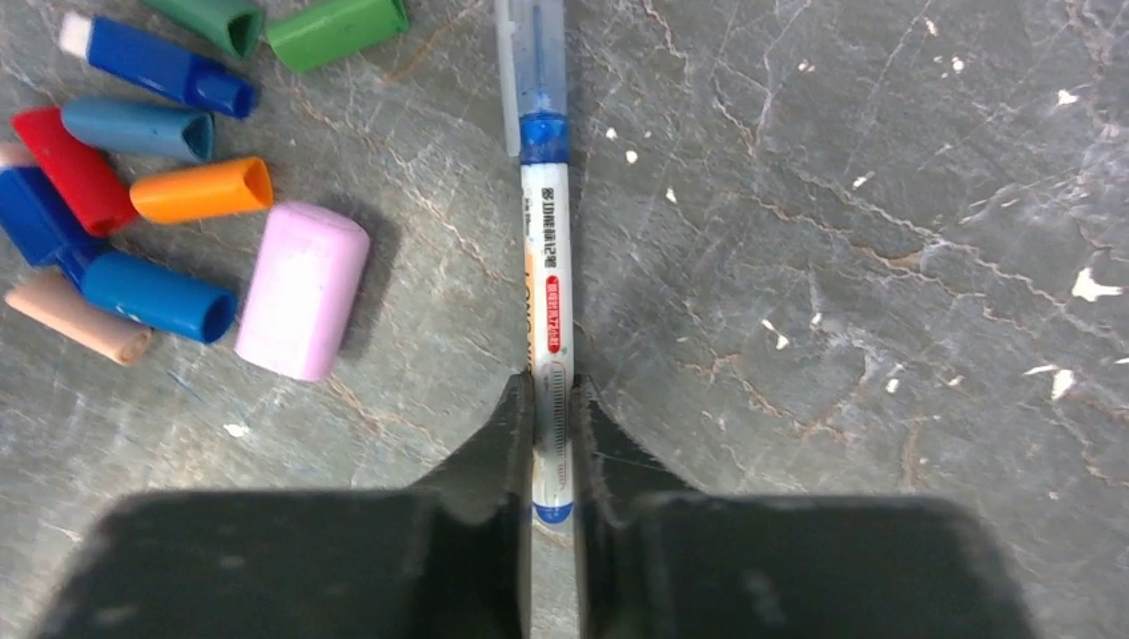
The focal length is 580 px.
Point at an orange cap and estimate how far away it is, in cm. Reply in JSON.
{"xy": [221, 189], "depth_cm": 13.7}
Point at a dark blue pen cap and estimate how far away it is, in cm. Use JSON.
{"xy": [131, 286], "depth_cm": 14.1}
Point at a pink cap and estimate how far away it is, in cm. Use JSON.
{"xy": [316, 242], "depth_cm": 13.0}
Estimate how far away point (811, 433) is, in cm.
15.3
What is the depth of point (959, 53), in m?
0.131
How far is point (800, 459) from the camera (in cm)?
15.4
